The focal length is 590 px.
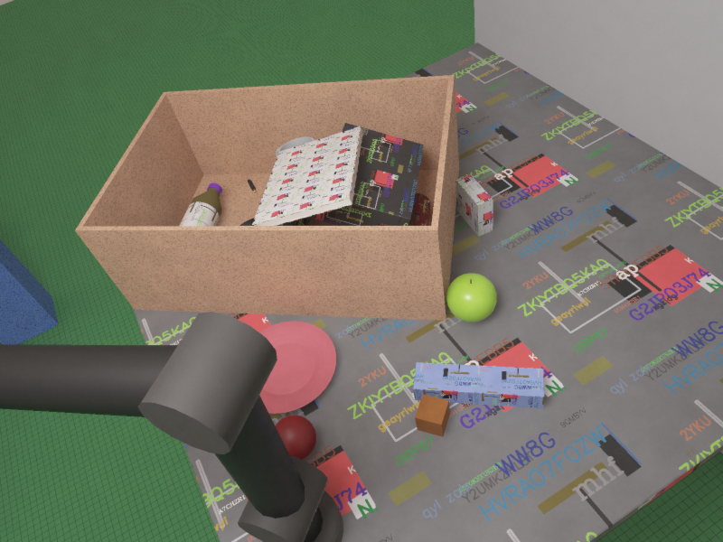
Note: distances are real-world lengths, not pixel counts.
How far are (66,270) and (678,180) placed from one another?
214.7 centimetres

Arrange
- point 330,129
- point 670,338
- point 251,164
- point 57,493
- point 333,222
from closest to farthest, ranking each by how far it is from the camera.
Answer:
1. point 670,338
2. point 333,222
3. point 330,129
4. point 251,164
5. point 57,493

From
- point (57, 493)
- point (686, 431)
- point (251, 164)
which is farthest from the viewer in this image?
point (57, 493)

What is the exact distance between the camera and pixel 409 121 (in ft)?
3.876

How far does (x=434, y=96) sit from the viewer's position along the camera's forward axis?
1.128m

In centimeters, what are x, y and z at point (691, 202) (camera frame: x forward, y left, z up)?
(109.2, -60.8, 12.6)

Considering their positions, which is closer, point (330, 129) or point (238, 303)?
point (238, 303)

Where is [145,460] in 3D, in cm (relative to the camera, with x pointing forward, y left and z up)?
(174.0, 63.2, -55.5)

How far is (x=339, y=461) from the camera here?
880mm

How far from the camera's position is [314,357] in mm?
1002

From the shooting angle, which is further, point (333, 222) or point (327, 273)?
point (333, 222)

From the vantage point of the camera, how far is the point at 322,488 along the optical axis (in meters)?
0.735

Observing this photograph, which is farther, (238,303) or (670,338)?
(238,303)

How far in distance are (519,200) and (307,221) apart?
1.378 ft

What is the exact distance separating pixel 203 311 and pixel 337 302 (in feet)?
0.890

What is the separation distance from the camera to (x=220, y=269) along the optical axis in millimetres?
1003

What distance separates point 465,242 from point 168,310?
1.901 feet

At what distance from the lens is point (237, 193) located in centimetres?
132.3

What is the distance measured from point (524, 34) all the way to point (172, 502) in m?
1.521

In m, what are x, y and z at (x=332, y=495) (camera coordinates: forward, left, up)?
(0.848, 0.042, -0.321)

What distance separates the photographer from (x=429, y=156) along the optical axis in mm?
1241

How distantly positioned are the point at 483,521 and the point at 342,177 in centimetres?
55.8

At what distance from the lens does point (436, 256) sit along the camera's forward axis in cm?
89.0
